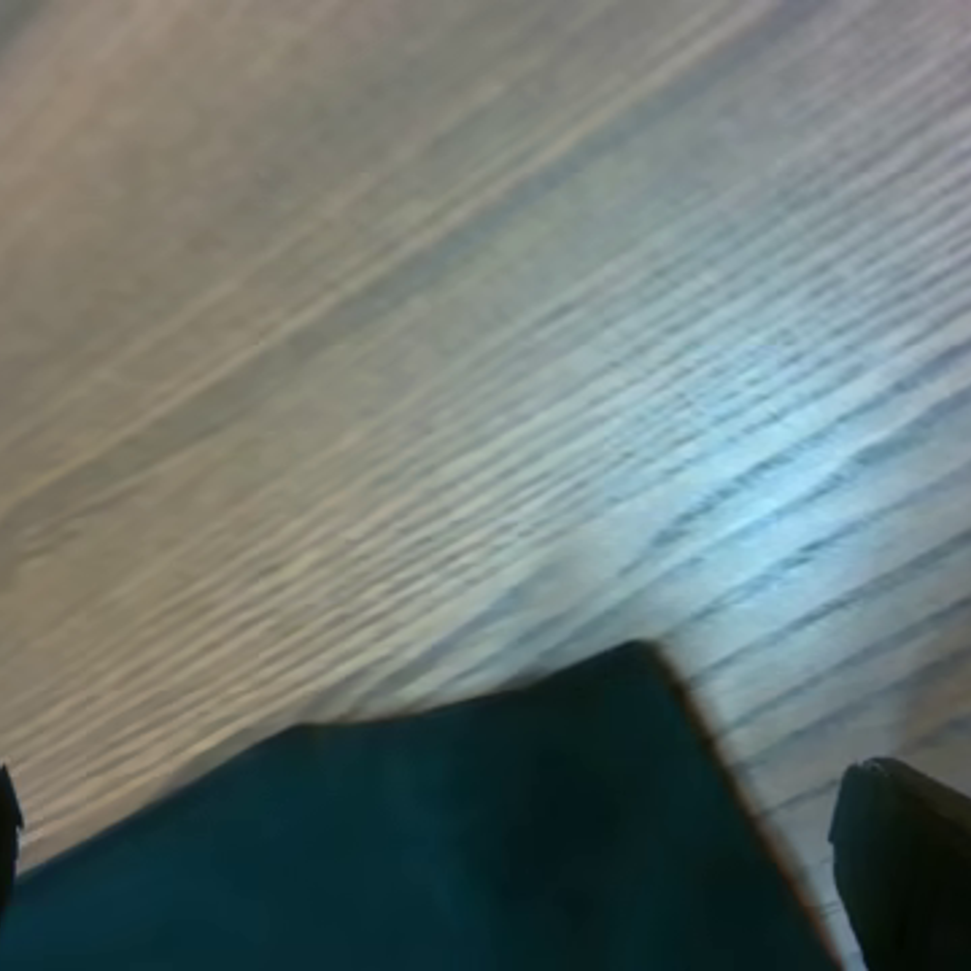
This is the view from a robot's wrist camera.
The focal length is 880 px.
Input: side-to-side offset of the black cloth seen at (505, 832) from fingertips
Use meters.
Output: right by 0.019 m
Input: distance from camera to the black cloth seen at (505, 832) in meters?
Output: 0.202 m
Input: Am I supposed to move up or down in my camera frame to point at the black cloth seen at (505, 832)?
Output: down
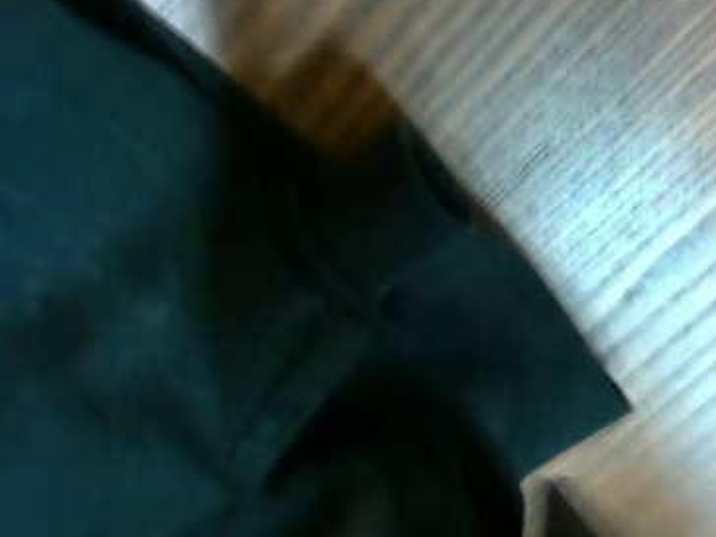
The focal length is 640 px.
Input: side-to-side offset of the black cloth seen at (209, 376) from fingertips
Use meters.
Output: left by 0.060 m
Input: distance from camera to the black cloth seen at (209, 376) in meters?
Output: 0.158 m
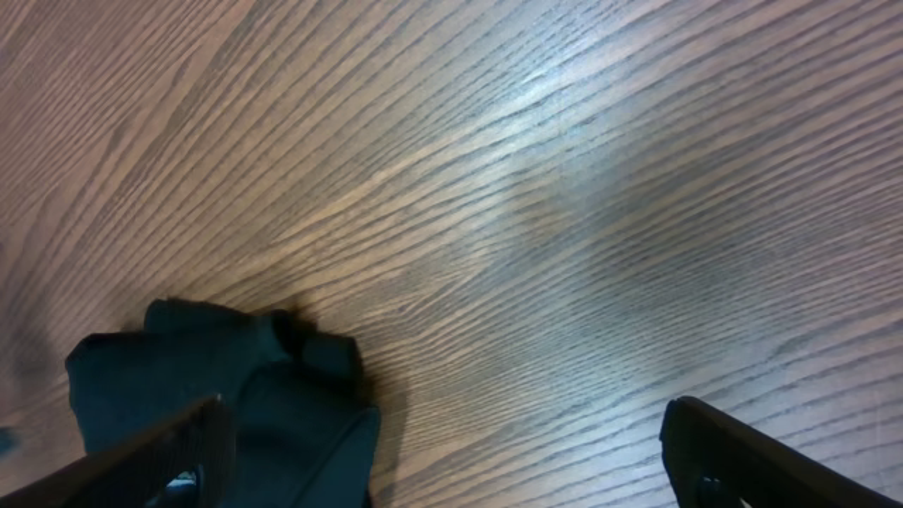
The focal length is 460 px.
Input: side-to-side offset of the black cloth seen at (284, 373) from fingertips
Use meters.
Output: left by 0.096 m
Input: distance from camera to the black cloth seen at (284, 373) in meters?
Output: 0.266 m
